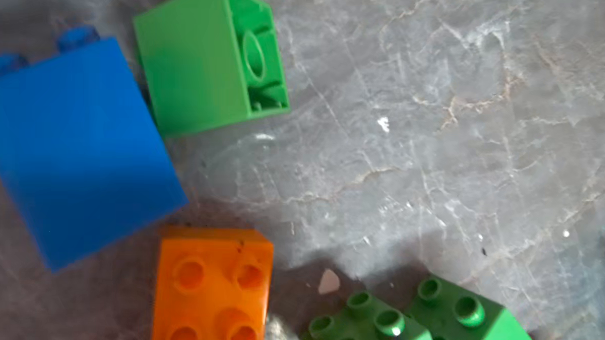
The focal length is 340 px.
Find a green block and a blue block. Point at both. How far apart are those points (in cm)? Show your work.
Green block: pixel (207, 57), depth ~ 8.6 cm
Blue block: pixel (73, 151), depth ~ 7.3 cm
Gap in the image plane ~ 3.5 cm
Depth gap = 8.6 - 7.3 = 1.3 cm
Total distance = sqrt(gap in the image plane**2 + depth gap**2) = sqrt(3.5**2 + 1.3**2) = 3.7 cm
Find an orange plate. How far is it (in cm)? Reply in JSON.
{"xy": [207, 337], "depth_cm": 8.5}
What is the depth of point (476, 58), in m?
0.14
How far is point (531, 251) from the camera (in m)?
0.16
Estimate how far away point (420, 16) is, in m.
0.13
